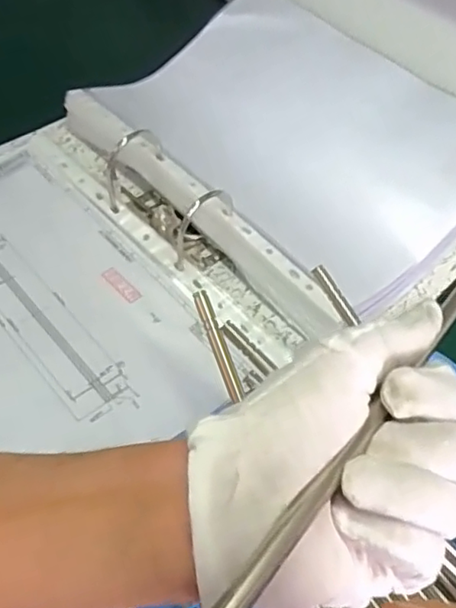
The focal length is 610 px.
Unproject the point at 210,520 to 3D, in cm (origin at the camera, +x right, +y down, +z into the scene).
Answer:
(-0.6, 6.4, 18.1)

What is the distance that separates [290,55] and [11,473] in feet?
1.34

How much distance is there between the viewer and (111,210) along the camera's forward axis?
1.527 feet

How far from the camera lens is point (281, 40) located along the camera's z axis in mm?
521

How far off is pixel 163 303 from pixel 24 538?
0.22m

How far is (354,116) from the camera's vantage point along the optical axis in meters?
0.48

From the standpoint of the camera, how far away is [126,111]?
0.52 metres

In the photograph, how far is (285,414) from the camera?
187 millimetres

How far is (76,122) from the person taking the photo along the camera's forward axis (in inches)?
20.30

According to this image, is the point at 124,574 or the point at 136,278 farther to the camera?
the point at 136,278

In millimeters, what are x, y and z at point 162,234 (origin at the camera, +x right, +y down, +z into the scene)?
(-52, -53, 465)

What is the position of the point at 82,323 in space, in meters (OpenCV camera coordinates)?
(-0.101, 0.013, 0.411)

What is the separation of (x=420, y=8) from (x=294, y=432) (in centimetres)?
50.7

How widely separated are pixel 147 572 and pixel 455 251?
357mm

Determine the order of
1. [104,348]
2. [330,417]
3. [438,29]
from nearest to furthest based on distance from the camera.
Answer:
[330,417] → [104,348] → [438,29]

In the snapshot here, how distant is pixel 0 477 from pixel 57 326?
7.10 inches

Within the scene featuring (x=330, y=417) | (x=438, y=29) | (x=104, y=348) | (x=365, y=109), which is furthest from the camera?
(x=438, y=29)

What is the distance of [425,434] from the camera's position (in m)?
0.20

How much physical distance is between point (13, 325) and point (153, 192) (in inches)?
6.29

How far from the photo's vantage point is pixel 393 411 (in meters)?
0.21

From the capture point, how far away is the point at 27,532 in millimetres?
221

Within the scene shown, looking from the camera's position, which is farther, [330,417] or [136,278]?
[136,278]
